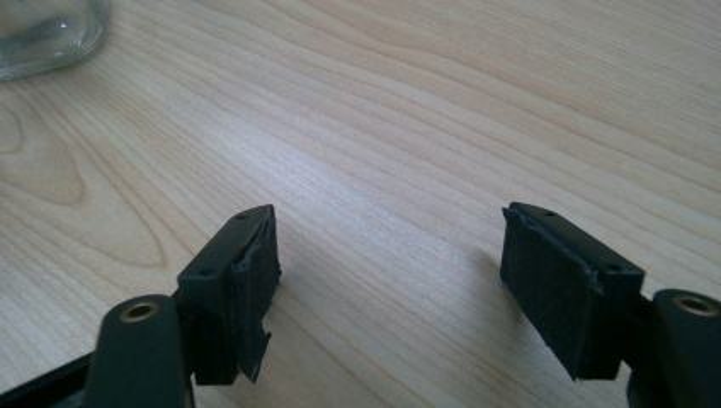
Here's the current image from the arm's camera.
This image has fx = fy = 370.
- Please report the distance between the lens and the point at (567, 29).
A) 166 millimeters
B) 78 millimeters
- A) 166 millimeters
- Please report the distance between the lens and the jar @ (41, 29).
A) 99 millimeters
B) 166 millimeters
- B) 166 millimeters
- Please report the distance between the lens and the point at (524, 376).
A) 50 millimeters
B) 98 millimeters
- B) 98 millimeters
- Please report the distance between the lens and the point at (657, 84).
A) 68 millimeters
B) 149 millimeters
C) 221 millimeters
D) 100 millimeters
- B) 149 millimeters
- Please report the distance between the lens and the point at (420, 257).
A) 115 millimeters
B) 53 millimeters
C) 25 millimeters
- A) 115 millimeters
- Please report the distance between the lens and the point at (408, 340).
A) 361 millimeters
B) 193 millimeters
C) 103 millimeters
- C) 103 millimeters
